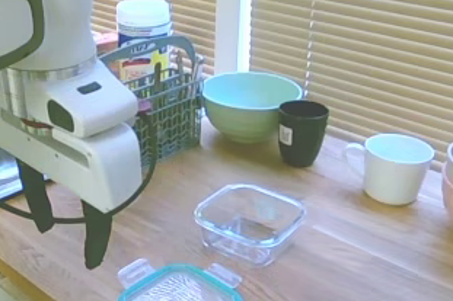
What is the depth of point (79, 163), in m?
0.498
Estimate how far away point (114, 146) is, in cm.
46.7
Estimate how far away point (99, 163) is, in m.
0.464
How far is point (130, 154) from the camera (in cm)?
47.8
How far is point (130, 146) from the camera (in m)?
0.477
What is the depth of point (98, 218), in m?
0.533
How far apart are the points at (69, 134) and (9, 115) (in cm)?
11.8
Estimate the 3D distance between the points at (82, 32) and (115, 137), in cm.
8.9
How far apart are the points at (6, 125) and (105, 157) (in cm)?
15.9
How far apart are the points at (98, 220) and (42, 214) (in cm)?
10.9
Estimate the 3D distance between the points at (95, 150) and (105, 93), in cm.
4.9
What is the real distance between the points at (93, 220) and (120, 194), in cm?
6.5
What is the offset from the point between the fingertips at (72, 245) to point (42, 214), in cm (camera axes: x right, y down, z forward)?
-3.3, -3.3, 0.6
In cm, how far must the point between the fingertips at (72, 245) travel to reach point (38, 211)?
5.1
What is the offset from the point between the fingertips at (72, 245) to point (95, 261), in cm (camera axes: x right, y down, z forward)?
3.1, 1.2, -3.9
